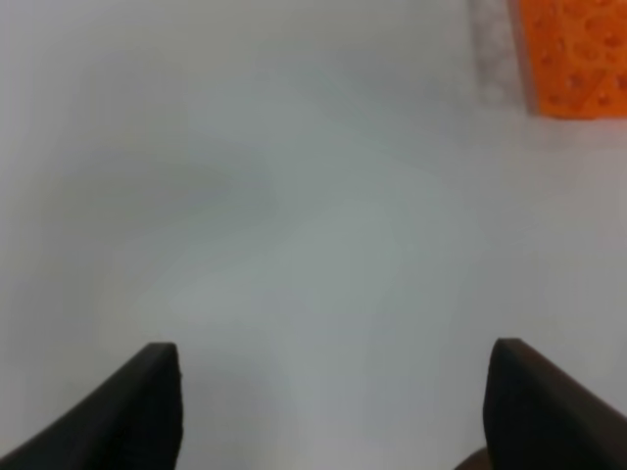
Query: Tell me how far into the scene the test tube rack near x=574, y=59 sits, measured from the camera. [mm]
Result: 406
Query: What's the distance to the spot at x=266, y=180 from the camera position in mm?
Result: 395
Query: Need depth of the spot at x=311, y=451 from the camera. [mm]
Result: 317
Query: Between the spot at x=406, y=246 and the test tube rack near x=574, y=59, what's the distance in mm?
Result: 175
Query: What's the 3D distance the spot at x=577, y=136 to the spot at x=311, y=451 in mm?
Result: 282
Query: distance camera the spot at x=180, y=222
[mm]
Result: 377
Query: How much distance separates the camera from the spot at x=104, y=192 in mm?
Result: 385
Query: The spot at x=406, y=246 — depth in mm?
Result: 378
